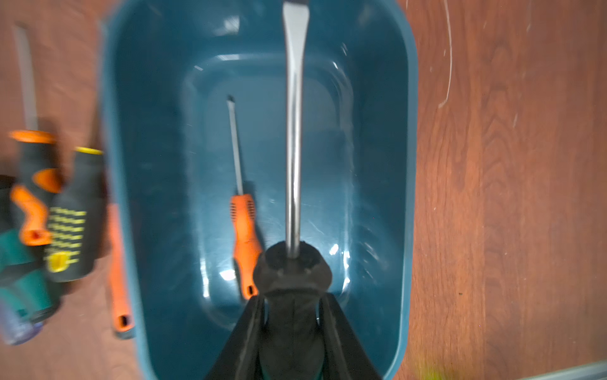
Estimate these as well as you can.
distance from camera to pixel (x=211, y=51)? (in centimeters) 15.5 centimeters.
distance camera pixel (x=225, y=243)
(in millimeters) 182 millimeters.
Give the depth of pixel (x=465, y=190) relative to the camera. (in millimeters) 199 millimeters.
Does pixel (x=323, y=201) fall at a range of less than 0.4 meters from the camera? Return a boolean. True
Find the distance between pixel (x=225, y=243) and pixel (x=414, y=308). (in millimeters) 190 millimeters.
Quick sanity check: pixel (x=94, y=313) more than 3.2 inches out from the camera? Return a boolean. True
